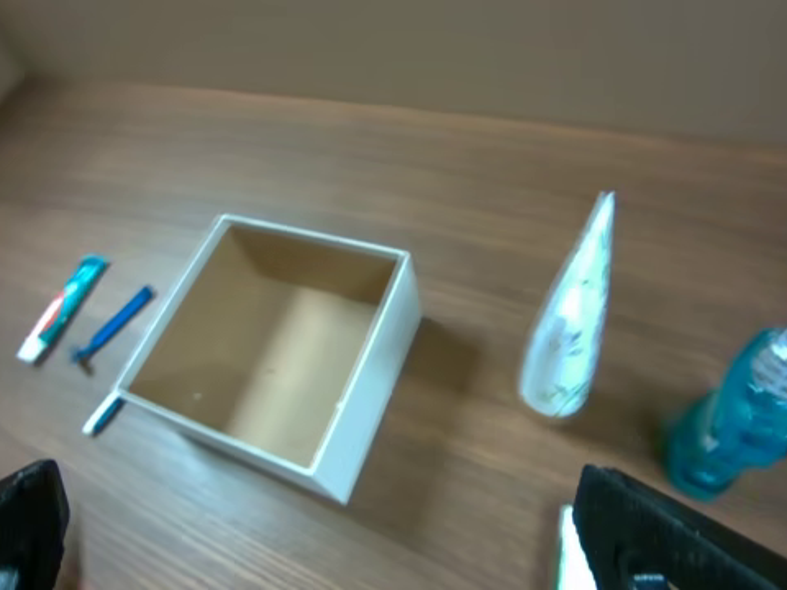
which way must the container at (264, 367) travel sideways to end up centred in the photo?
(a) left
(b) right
b
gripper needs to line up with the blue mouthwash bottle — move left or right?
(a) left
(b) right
b
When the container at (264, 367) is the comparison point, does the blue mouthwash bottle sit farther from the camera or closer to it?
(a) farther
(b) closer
b
